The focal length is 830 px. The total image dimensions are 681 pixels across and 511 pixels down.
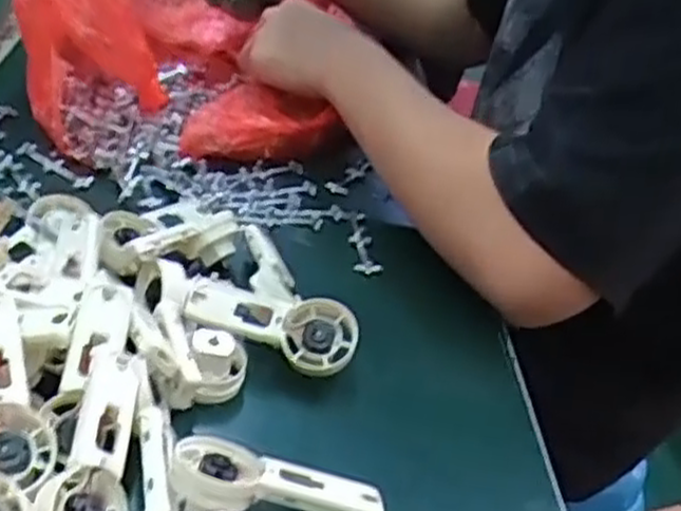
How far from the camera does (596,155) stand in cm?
46.9

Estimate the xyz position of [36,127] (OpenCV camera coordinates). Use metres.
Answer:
(-0.231, -0.098, 0.621)

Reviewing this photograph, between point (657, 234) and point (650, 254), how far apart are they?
0.046 feet

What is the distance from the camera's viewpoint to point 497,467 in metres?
0.409

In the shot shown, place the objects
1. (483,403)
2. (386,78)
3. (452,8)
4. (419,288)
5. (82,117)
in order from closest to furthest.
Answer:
1. (483,403)
2. (419,288)
3. (386,78)
4. (82,117)
5. (452,8)

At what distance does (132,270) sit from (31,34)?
0.266 m

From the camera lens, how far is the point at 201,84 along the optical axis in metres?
0.712

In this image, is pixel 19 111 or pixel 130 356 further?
pixel 19 111

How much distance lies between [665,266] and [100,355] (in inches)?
14.74

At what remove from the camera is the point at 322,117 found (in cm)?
63.6

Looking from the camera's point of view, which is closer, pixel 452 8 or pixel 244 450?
pixel 244 450

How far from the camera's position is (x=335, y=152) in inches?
25.45

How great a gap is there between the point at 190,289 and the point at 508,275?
0.620 ft

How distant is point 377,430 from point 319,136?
28.7 cm

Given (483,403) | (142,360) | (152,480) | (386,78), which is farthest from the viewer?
(386,78)

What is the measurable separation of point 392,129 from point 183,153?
15.4 cm

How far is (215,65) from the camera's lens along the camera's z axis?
75.6 centimetres

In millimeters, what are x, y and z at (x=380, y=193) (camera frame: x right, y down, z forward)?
(29, -46, 625)

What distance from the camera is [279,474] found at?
0.360m

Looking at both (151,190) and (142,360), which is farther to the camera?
(151,190)

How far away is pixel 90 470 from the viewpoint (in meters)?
0.331

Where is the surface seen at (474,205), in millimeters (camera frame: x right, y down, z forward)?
(80, -30, 509)

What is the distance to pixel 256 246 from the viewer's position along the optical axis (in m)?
0.499
